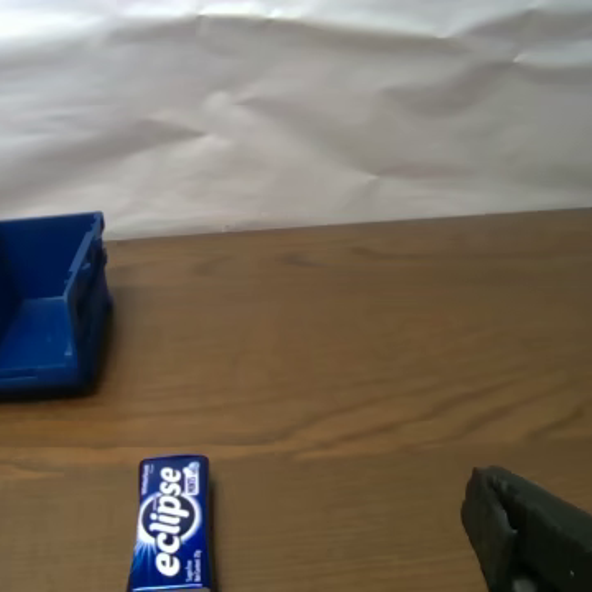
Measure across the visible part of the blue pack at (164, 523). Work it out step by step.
Actual size ≈ 3.5 cm
Opposite edges: (139, 524), (210, 522)
Size in pixels = √((210 − 139)² + (524 − 522)²) = 71 px
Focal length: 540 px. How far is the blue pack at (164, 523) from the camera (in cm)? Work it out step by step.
Distance from the camera = focal length × actual size ÷ size in pixels = 540 × 3.5 ÷ 71 = 26.6 cm
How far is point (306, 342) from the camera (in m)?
0.428
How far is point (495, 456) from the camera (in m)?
0.315
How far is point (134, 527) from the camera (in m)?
0.288
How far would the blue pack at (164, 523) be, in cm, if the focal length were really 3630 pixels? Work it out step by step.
Distance from the camera = focal length × actual size ÷ size in pixels = 3630 × 3.5 ÷ 71 = 178.9 cm
